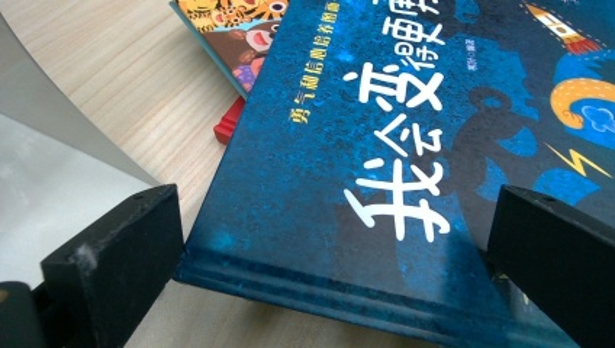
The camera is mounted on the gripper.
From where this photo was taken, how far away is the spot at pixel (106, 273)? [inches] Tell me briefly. Maybe 2.2 inches.
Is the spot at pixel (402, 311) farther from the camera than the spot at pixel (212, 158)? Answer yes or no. no
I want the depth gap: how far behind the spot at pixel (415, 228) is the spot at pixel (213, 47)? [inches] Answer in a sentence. The spot at pixel (213, 47) sits 2.4 inches further back.
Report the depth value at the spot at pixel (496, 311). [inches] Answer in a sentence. I'd estimate 3.1 inches.
